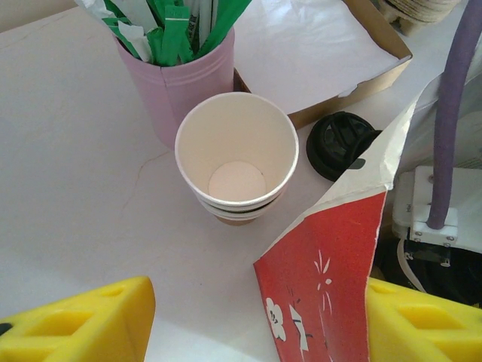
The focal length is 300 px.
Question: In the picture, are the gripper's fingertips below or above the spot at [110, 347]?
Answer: above

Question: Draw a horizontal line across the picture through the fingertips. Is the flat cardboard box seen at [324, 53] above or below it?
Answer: above

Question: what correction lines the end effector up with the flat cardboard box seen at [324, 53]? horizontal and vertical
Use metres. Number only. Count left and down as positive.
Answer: (-0.108, -0.055)

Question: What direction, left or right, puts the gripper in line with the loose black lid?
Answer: right

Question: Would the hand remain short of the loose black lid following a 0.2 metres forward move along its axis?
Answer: yes

